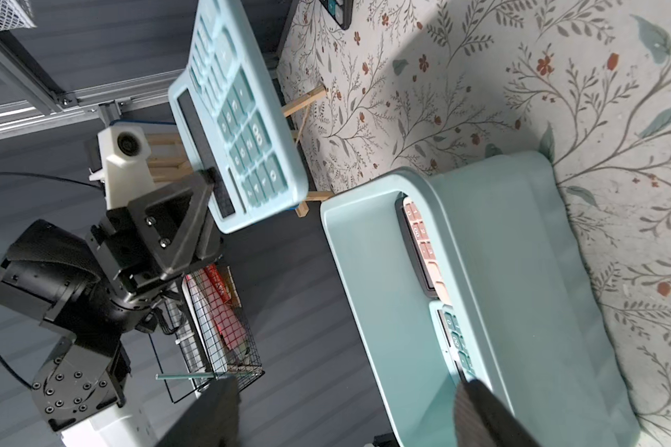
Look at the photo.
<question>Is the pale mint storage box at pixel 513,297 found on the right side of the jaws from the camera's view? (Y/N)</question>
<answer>Y</answer>
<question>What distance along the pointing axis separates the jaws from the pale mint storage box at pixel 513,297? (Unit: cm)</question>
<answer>Along the tool axis, the pale mint storage box at pixel 513,297 sits beyond the tool tip by 12.7 cm.</answer>
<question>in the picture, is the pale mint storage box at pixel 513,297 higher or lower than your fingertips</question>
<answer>The pale mint storage box at pixel 513,297 is higher in the picture.</answer>
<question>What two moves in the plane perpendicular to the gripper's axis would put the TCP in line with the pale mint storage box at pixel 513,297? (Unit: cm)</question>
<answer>To center the pale mint storage box at pixel 513,297 on the tool axis, the gripper moves 11.2 cm right and 7.8 cm down.</answer>
